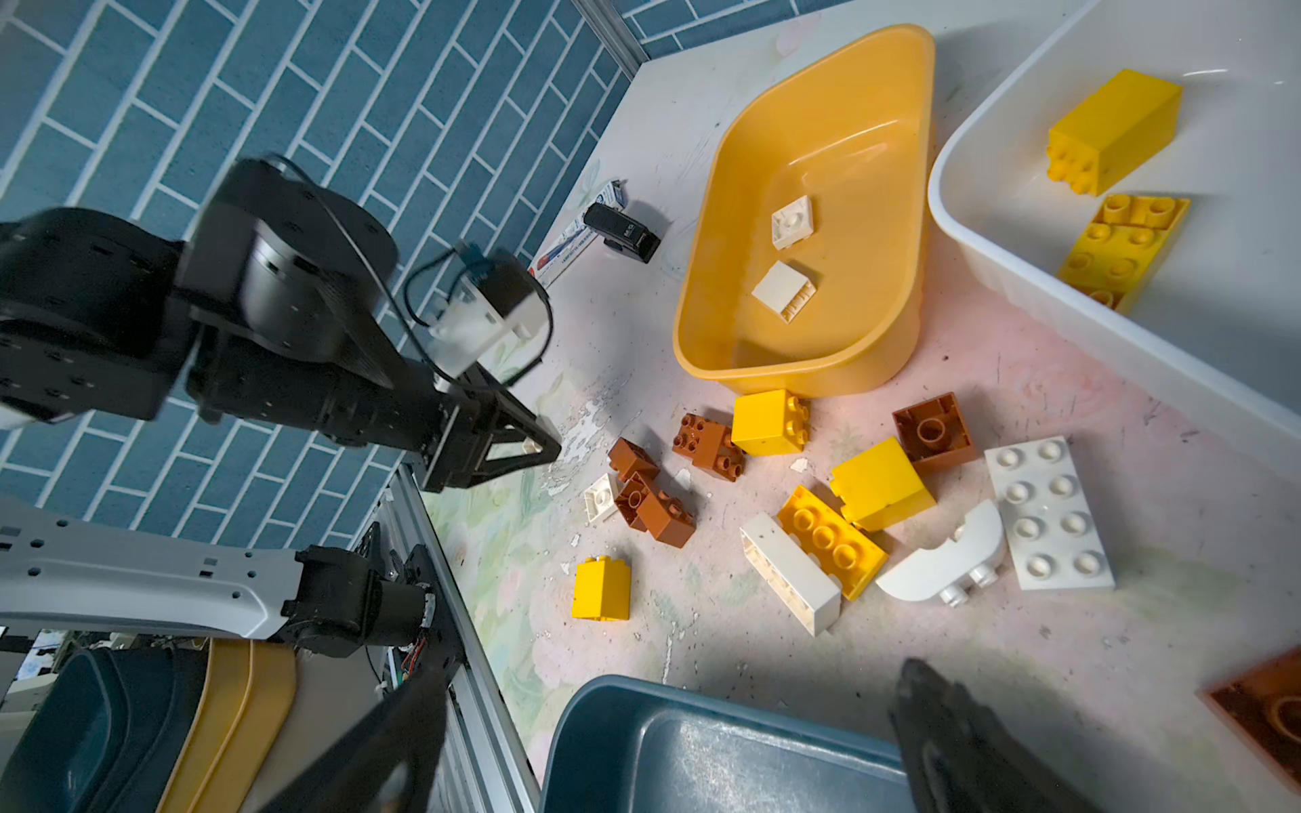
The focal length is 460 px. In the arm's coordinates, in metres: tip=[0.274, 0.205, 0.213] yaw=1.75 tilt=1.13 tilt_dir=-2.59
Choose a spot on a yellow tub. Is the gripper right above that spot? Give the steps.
Yellow tub: pixel (829, 139)
Where the gripper would land: (899, 701)
Error right in the picture: about 0.050 m, ignoring height (the point only appears left of the landing spot because of the viewpoint)
Error up in the picture: about 0.382 m
Picture right, in the arm's axes = (cos(yaw), sin(yaw)) = (cos(1.75), sin(1.75)) = (-0.178, 0.984)
Picture up, in the arm's axes = (-sin(yaw), cos(yaw)) = (-0.984, -0.178)
Move = error right * picture right + error up * picture up = 0.050 * (-0.178, 0.984) + 0.382 * (-0.984, -0.178) = (-0.385, -0.019) m
Target = tip + move = (0.274, 0.205) + (-0.385, -0.019) = (-0.111, 0.186) m
Distance to move = sqrt((-0.385)^2 + (-0.019)^2) = 0.385 m
Lined up (within 0.02 m)? 0.385 >= 0.02, so no
